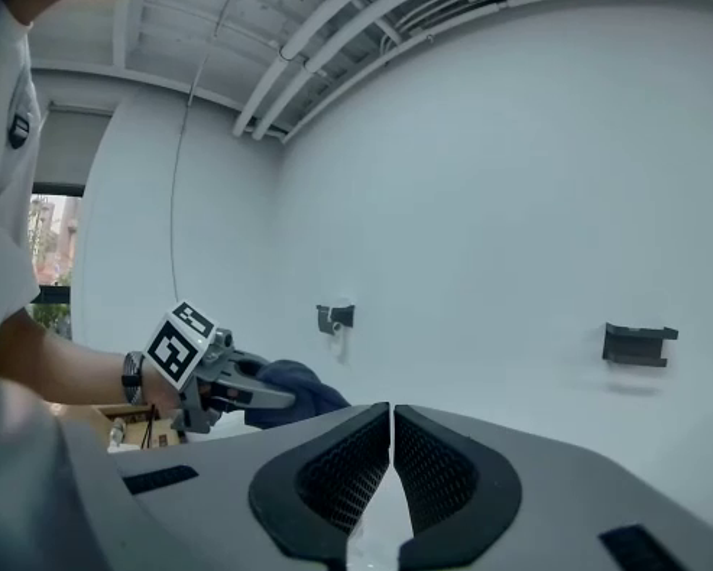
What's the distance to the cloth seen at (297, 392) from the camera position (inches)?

Looking through the camera, the cloth seen at (297, 392) is about 10.4 in away.

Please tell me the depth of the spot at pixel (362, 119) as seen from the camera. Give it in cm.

The range from the camera to the spot at pixel (362, 119) is 110.6 cm.

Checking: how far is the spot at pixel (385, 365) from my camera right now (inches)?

From where the picture was taken, the spot at pixel (385, 365) is about 33.9 in away.

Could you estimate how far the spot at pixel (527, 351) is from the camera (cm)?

The estimated depth of the spot at pixel (527, 351) from the camera is 47.9 cm.

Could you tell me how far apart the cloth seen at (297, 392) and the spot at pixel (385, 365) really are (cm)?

The estimated distance from the spot at pixel (385, 365) to the cloth seen at (297, 392) is 65.9 cm.

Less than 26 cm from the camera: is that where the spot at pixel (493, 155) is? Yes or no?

no

